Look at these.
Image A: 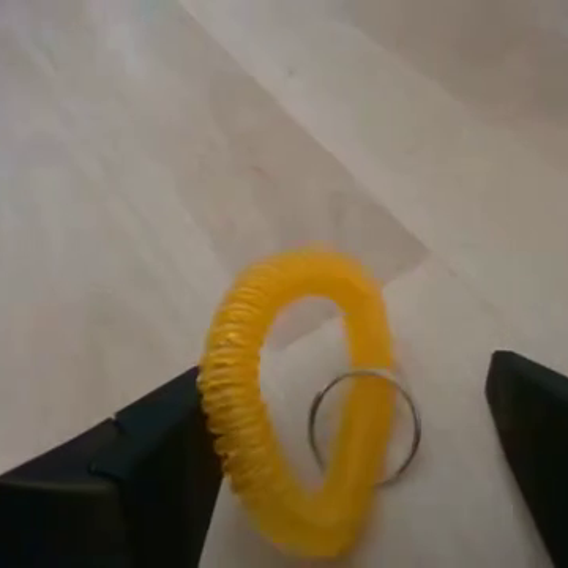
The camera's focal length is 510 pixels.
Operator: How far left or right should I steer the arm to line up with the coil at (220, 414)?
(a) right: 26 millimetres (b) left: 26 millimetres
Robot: (b)
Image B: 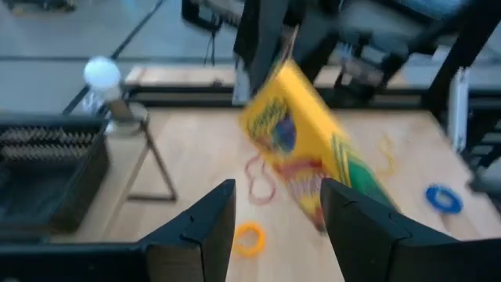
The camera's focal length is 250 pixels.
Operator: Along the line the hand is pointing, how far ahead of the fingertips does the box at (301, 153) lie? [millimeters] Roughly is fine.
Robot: 13 millimetres
